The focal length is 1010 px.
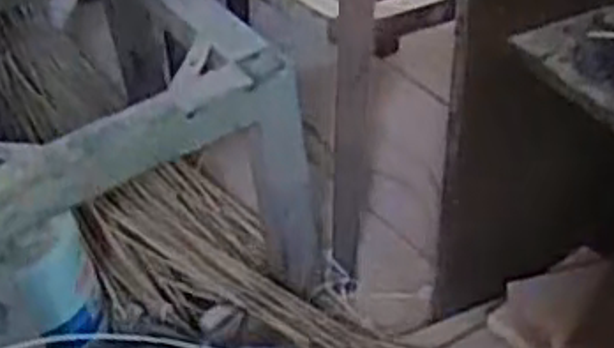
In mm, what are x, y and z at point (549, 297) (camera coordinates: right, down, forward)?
(247, 126, 1050)

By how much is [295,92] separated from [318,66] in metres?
0.24

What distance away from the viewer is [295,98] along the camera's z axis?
1060mm

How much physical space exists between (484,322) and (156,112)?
431mm

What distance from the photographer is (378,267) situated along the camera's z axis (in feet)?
4.05

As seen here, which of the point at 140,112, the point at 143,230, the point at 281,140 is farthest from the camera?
the point at 143,230

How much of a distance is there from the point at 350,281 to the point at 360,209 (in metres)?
0.17

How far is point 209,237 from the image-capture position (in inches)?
49.56

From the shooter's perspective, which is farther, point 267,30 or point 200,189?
point 200,189

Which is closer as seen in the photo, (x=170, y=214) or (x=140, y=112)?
(x=140, y=112)

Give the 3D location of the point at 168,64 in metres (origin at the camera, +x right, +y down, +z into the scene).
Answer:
(-0.198, -0.156, 1.433)

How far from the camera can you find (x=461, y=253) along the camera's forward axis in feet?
3.73

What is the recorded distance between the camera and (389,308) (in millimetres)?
1208

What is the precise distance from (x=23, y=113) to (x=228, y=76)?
21.61 inches

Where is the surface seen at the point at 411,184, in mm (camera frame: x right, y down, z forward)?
(140, 14, 1358)

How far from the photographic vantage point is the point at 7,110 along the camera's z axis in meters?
1.43

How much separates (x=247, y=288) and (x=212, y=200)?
0.701 ft

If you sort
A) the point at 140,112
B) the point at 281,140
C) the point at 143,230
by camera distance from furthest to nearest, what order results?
the point at 143,230, the point at 281,140, the point at 140,112

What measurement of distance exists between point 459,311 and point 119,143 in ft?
1.44

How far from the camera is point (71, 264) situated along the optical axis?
113.9 centimetres

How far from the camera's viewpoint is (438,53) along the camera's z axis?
4.904ft

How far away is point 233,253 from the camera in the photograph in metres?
1.24

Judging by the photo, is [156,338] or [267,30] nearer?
[156,338]
